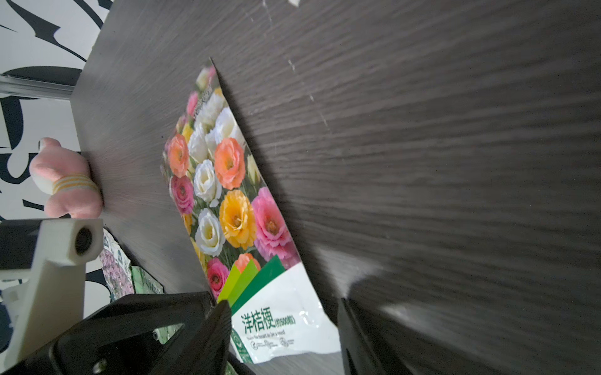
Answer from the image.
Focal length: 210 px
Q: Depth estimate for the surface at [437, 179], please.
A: 6.6 centimeters
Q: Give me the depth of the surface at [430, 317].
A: 7.3 centimeters
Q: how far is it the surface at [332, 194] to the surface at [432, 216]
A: 3.7 centimeters
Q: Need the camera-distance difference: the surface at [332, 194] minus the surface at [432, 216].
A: 2.3 centimeters
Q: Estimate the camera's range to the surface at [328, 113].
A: 8.7 centimeters
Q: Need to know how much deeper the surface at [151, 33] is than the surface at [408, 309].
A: 11.0 centimeters
